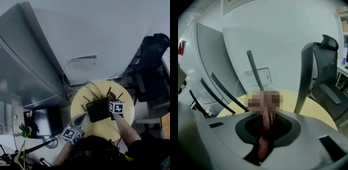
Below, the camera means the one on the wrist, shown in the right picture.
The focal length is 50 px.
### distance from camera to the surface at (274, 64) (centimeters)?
47.0 cm or so.

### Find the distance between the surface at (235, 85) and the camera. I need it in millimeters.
Its depth is about 745 mm.

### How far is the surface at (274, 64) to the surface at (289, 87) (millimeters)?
It comes to 360 mm.

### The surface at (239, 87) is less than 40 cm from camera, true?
no

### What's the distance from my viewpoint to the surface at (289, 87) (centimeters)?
The surface at (289, 87) sits about 60.2 cm away.

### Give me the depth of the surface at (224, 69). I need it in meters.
0.556 m, roughly.

